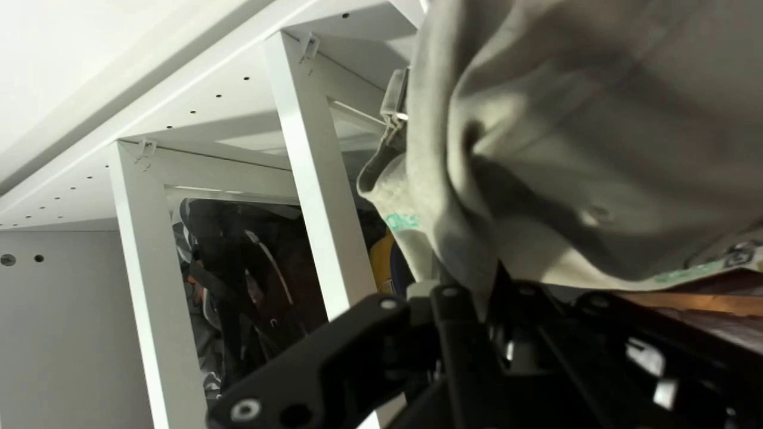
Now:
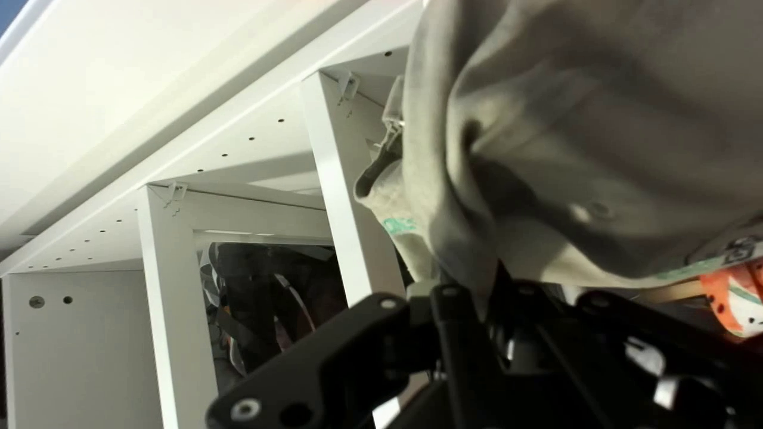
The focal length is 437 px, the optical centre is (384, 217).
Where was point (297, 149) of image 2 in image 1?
[263, 108]
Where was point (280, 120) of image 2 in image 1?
[245, 78]
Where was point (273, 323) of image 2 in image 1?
[245, 276]
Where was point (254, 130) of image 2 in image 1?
[221, 88]
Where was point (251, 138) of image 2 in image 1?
[218, 95]
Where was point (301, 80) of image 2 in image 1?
[265, 38]
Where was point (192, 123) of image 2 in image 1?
[160, 80]
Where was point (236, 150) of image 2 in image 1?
[204, 107]
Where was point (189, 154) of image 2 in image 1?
[158, 110]
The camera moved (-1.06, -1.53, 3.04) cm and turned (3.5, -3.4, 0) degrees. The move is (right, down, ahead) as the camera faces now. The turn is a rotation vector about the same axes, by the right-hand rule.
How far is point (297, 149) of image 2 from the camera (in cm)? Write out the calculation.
Same point in image 1: (263, 108)
Lens distortion: small
Corrected for the turn = (263, 108) rotated by (-3.5, 3.4, 0) degrees = (292, 137)
Parallax in y = 137 - 149 = -12 px
Pixels from centre = 137 - 217 = -80 px
Depth = (focal length * move down - pixels from centre * move ahead) / parallax = (437 * (-1.53) - (-80) * 3.04) / (-12) = (-668.61 - (-243.2)) / (-12) = -425.41 / (-12) = 35.5 cm
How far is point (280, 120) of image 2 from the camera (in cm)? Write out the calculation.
Same point in image 1: (245, 78)
Lens distortion: small
Corrected for the turn = (245, 78) rotated by (-3.5, 3.4, 0) degrees = (275, 109)
Parallax in y = 109 - 120 = -11 px
Pixels from centre = 109 - 217 = -108 px
Depth = (focal length * move down - pixels from centre * move ahead) / parallax = (437 * (-1.53) - (-108) * 3.04) / (-11) = (-668.61 - (-328.32)) / (-11) = -340.29 / (-11) = 30.9 cm
